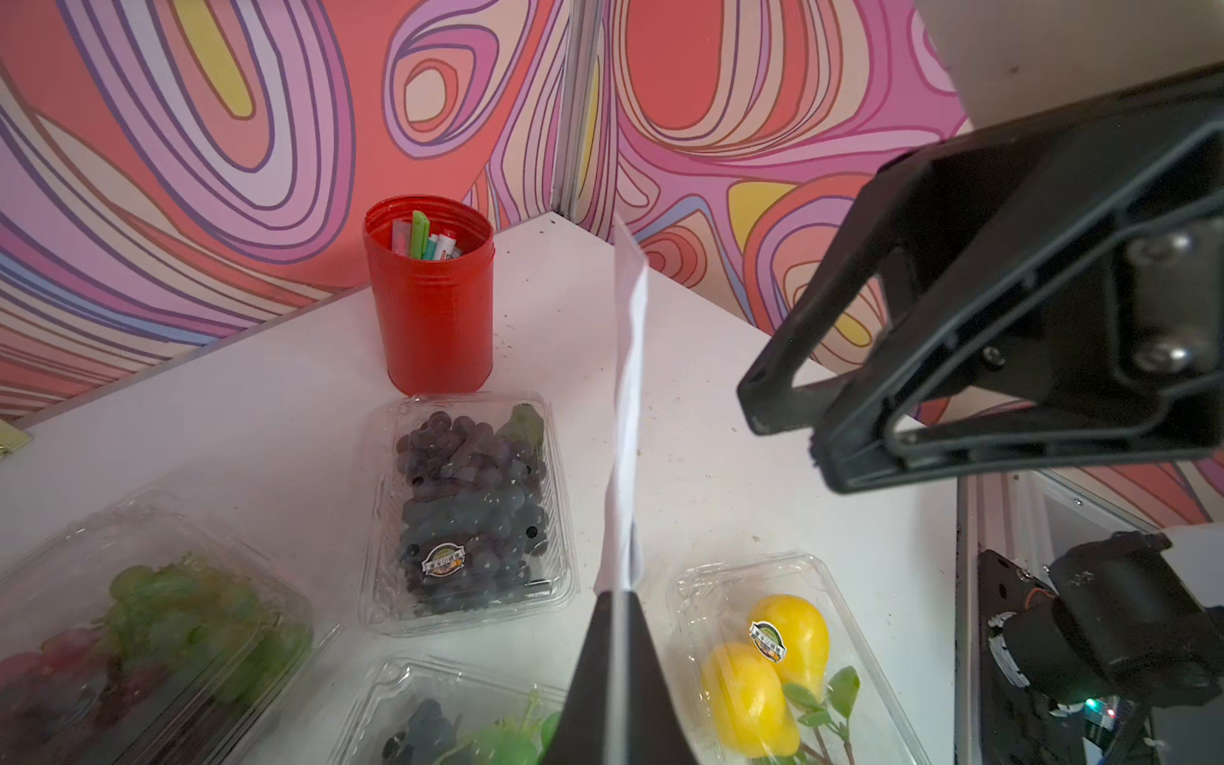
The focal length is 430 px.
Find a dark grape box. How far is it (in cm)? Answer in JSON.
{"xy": [469, 548], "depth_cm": 27.7}
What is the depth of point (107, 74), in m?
0.32
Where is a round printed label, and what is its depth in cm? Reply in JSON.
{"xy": [767, 639], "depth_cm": 28.4}
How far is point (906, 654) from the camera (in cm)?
36.6
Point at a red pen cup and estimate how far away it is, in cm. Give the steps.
Pixel: (431, 296)
Opposite edges: (374, 296), (492, 291)
Size in the image = √((492 - 374)² + (296 - 291)²) = 118 px
True size ≈ 10.0 cm
Depth = focal length × true size / size in the image = 430 × 10.0 / 118 = 36.4 cm
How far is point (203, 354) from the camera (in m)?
0.43
